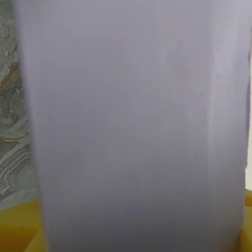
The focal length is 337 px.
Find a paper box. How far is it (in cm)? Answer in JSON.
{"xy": [132, 88], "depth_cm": 5.5}
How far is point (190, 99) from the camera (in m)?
0.056
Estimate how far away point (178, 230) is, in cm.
6.0
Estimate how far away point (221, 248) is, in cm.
6.2
